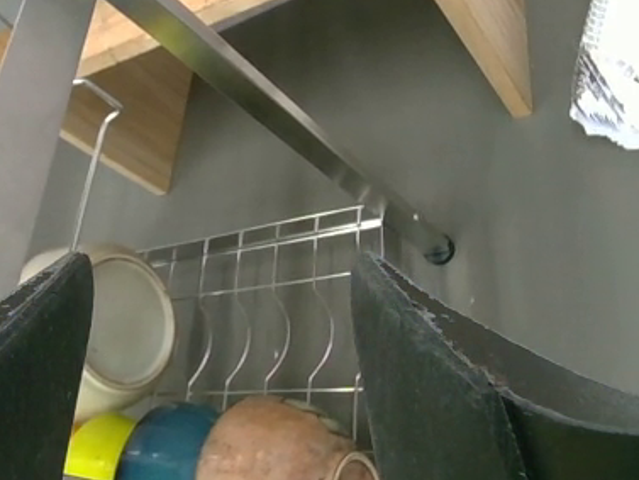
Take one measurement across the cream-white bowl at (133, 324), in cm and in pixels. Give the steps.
Physical span ~ 12.0 cm
Edges: (124, 405), (128, 249)
Span in the image = sqrt((128 - 124)**2 + (405 - 249)**2) = 156 px
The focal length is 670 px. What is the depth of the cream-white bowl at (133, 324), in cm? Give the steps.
Distance from the camera = focal length * physical span / span in the image = 670 * 12.0 / 156 = 51.5 cm
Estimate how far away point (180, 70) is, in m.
0.785
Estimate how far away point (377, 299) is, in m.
0.121
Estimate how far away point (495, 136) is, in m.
0.515
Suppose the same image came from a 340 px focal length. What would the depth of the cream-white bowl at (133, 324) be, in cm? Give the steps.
Distance from the camera = focal length * physical span / span in the image = 340 * 12.0 / 156 = 26.2 cm
